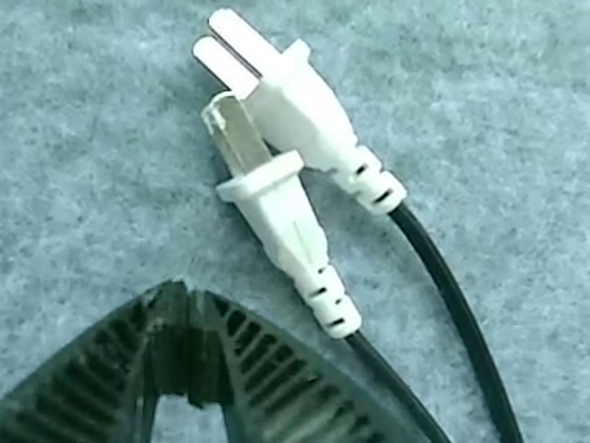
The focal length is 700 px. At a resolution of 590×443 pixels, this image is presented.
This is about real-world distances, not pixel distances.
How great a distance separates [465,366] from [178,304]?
0.214ft

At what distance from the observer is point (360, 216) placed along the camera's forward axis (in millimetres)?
149

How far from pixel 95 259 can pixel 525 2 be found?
0.377 feet

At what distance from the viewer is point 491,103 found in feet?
0.525

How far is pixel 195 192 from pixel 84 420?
0.060 metres

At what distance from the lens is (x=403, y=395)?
0.143 m

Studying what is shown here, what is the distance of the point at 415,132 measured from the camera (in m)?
0.155

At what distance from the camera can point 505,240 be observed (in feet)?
0.510

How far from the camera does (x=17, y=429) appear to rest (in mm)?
88

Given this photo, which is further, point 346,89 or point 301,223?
point 346,89

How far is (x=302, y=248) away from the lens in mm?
131

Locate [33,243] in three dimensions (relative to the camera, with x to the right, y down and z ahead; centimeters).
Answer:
(-5.1, 0.4, 13.3)

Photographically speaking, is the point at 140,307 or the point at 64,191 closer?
the point at 140,307

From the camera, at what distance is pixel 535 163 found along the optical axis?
16.0 cm

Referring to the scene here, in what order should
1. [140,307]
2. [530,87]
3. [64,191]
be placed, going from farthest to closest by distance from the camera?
[530,87] → [64,191] → [140,307]

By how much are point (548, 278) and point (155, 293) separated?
87 millimetres

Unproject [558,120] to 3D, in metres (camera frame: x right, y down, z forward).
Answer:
(0.060, -0.023, 0.163)

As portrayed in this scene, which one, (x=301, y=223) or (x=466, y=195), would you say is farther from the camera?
(x=466, y=195)

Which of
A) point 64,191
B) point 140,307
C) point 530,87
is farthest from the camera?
point 530,87

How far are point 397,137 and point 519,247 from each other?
3.5 cm

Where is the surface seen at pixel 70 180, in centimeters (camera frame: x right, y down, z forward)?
(-4.5, -0.8, 13.6)

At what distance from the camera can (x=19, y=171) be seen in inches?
5.29
